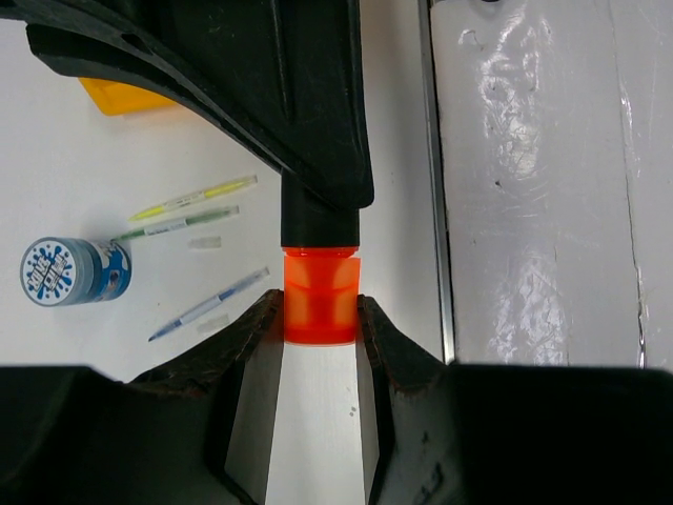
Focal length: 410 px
The lateral correction needed for the pot at pixel (74, 269) is to the left.
Ignoring sideways offset, the pot at pixel (74, 269) is ahead of the fingertips along the approach axis by 0.138 m.
From the hand's current position, the shiny plate at pixel (536, 179) is to the right.
In the gripper's forward direction, the gap from the tips to the shiny plate at pixel (536, 179) measures 0.192 m.
Taken left-right from the claw, the orange cap at pixel (321, 300) is located 0.001 m right.
